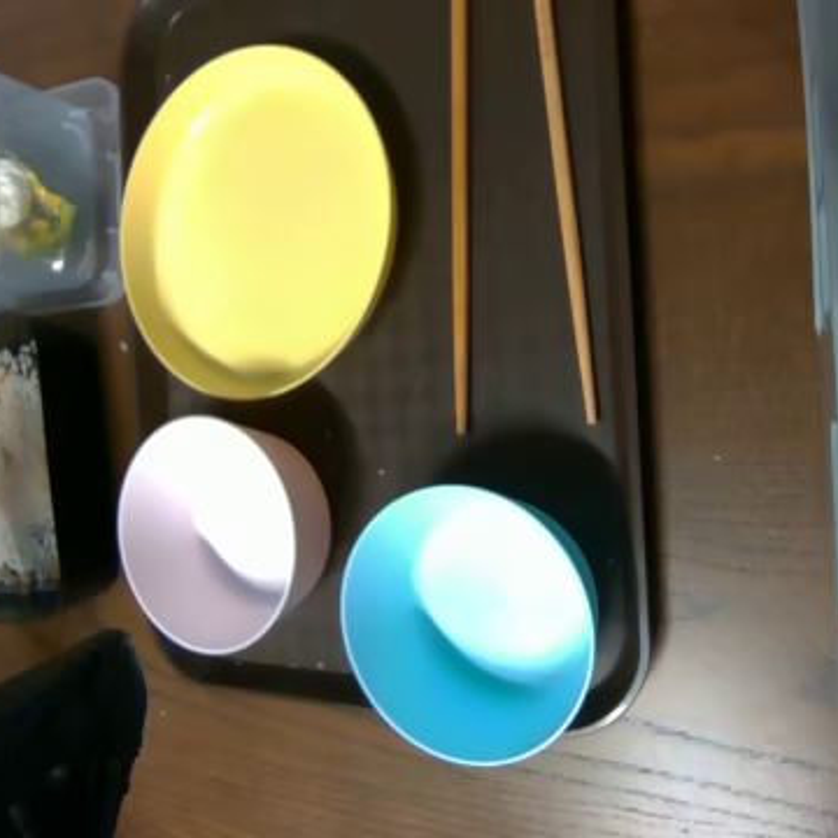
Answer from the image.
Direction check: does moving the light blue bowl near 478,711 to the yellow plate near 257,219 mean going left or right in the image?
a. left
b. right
a
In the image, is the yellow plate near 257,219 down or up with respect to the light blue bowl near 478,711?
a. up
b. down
a
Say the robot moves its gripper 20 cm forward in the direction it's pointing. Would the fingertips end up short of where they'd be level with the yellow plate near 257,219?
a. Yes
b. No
a
